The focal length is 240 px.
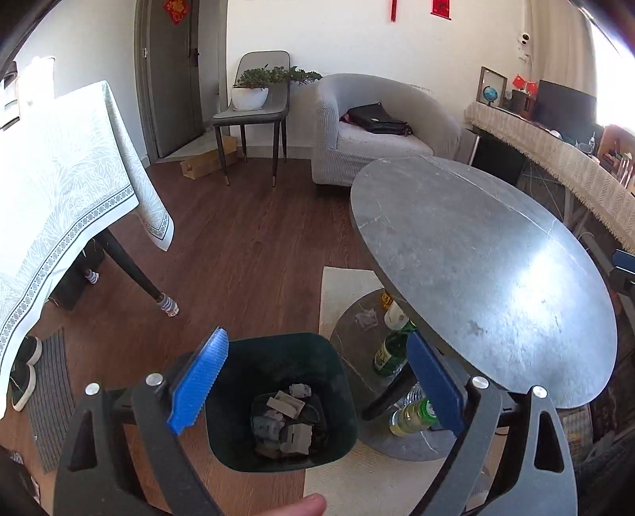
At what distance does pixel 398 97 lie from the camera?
115.5 cm

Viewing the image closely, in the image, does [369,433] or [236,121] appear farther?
[236,121]

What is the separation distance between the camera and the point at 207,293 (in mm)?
789

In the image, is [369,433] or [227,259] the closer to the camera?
[369,433]

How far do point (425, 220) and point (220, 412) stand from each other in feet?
1.397

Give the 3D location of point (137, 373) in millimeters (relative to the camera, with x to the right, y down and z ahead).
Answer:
(-547, 338, 544)

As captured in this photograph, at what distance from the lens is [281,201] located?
1.232 m

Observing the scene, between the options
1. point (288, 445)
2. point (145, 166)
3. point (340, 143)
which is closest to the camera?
point (288, 445)

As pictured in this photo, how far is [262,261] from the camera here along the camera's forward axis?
0.913 metres

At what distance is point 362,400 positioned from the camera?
0.449 m

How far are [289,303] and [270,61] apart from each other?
4.734 ft

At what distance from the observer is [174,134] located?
185.9cm

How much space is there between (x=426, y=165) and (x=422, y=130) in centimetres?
95.6

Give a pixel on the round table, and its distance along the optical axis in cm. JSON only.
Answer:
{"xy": [496, 254], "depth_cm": 20.8}

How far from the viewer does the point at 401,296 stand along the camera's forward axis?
166 mm

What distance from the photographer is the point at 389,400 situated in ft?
1.008

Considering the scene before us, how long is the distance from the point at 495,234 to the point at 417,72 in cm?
158.0

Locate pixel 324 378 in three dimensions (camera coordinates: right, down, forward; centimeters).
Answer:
(1.8, 24.1, 47.1)
